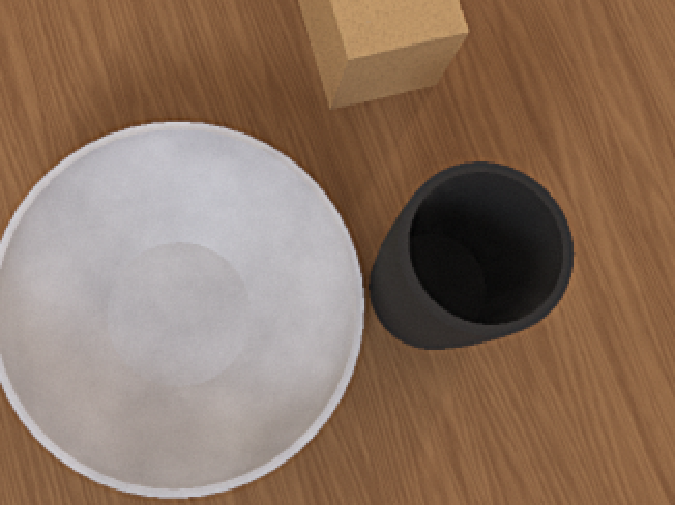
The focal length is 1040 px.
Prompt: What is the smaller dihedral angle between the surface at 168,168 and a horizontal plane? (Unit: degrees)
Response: Approximately 41 degrees.

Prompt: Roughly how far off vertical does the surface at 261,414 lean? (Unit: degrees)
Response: Approximately 54 degrees.

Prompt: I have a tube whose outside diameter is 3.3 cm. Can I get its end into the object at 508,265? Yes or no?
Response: Yes.

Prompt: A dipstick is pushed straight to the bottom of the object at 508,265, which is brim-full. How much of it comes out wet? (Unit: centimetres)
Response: Approximately 10.5 cm.

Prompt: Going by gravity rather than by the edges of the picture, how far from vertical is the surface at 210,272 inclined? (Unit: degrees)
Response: Approximately 90 degrees.

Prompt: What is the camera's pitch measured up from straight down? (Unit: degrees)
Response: Approximately 13 degrees.

